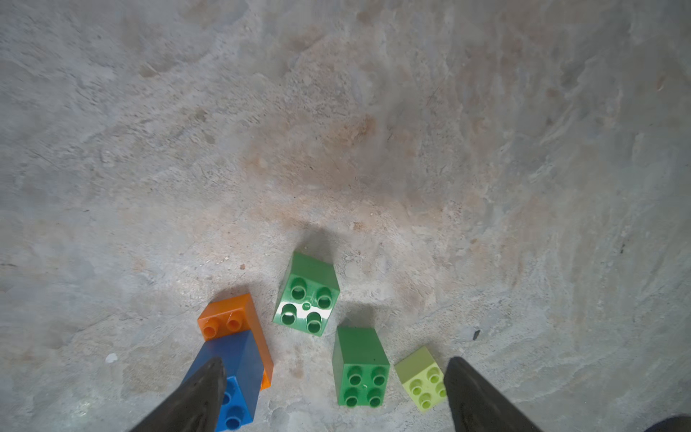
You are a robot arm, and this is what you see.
> Checking alignment with the green brick near <361, 363>: does the arm go left or right?
Looks like right.
> How far ahead of the fingertips is the orange brick near <229, 317>, measured along the gripper's pointing direction?
Approx. 0.055 m.
> For this image, determine the depth of the green brick near <361, 363>.
It's 0.161 m away.
> Tell me the distance from the viewpoint to the lime brick near <418, 371>.
Close to 0.192 m.
> Gripper-to-lime brick near <418, 371> alignment offset, please.
Roughly 0.065 m to the right and 0.094 m down.
